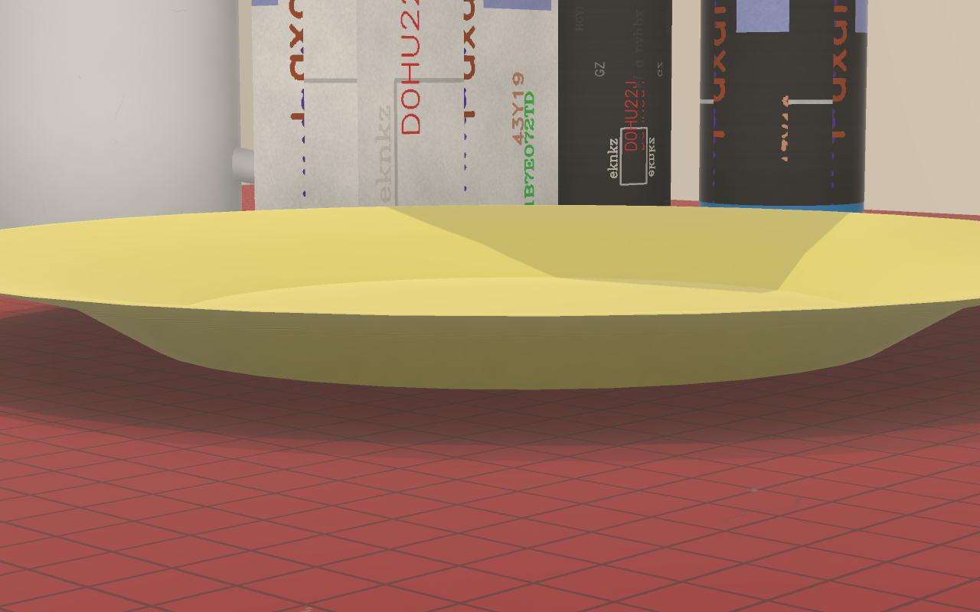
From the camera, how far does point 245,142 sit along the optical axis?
5175 millimetres

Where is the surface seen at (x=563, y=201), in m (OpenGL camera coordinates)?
(0.022, 0.030, -0.581)

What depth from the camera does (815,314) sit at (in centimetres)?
27.3

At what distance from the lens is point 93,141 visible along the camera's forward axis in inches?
21.55

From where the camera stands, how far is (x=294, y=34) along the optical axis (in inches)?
19.91

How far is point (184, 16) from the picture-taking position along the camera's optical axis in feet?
1.82

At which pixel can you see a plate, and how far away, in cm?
(505, 280), 43.4 cm

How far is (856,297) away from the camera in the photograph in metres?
0.39

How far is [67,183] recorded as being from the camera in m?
0.55

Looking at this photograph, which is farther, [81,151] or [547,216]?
[81,151]

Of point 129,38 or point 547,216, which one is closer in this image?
point 547,216

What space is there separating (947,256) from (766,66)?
0.12 meters

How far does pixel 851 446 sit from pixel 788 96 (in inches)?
10.21

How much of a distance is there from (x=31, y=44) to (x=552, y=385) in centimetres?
28.7

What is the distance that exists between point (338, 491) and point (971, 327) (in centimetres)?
18.7

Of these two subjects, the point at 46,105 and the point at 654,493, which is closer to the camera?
the point at 654,493

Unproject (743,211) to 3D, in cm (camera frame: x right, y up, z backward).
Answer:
(6.0, 2.2, -46.9)

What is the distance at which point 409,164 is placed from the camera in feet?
1.68
